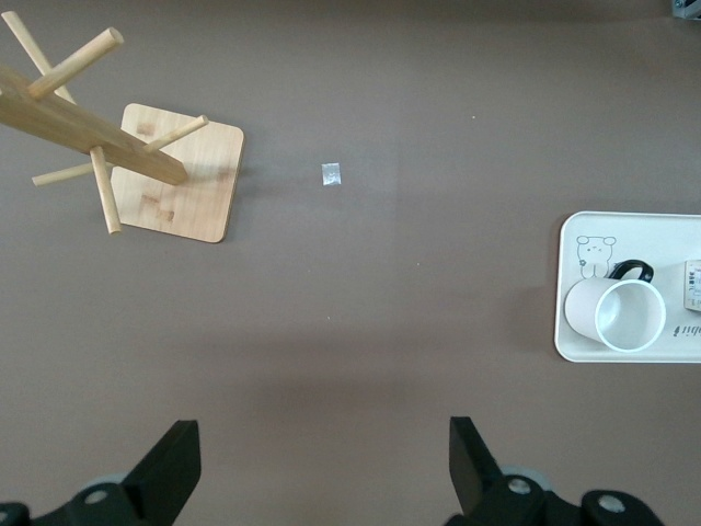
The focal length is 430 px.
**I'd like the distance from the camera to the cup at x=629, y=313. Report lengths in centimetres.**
Around 60.0 centimetres.

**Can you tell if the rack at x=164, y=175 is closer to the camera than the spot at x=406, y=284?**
yes

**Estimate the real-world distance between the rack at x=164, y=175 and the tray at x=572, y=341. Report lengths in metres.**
Straight line: 0.600 metres.

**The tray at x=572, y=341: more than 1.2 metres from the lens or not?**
no

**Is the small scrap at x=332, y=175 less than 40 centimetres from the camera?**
no

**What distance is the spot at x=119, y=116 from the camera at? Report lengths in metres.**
Somewhere near 0.566 metres.

